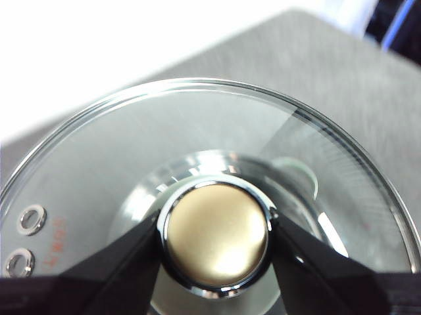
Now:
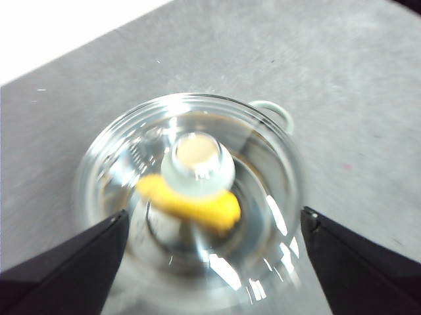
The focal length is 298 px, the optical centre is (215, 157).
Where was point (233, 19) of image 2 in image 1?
[251, 71]
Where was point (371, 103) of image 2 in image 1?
[389, 157]
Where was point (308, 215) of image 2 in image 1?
on the gripper
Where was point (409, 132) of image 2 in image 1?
out of view
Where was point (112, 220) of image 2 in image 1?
on the gripper
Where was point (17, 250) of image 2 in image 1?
hidden
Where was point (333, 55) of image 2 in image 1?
[349, 108]
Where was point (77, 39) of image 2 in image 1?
[103, 86]
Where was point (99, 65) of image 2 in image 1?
hidden
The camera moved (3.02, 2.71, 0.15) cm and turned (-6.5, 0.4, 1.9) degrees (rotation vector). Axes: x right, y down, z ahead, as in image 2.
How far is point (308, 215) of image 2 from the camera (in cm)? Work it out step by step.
Match in image 1: it moves with the camera, so can't triangulate
Depth ≈ 12.5 cm
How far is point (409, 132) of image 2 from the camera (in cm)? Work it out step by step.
Match in image 1: out of view, so can't triangulate
Depth ≈ 53.5 cm
